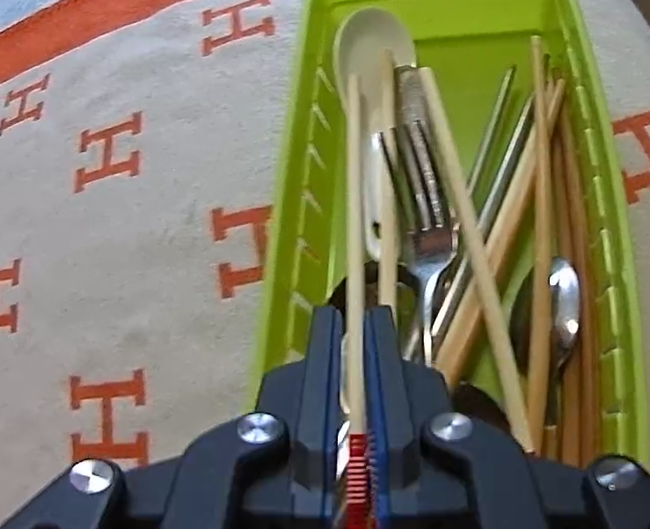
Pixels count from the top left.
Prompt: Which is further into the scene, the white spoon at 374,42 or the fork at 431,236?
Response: The white spoon is further.

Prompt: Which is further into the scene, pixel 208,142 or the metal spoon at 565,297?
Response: Pixel 208,142 is further.

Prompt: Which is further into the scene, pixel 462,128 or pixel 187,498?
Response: Pixel 462,128 is further.

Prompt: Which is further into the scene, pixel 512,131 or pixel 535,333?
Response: Pixel 512,131 is further.

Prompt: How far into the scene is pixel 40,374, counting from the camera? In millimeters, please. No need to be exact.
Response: Roughly 245 mm.

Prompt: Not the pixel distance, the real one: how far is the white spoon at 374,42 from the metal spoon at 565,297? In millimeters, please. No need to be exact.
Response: That's roughly 142 mm.

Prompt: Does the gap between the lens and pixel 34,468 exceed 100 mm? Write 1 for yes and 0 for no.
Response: 1

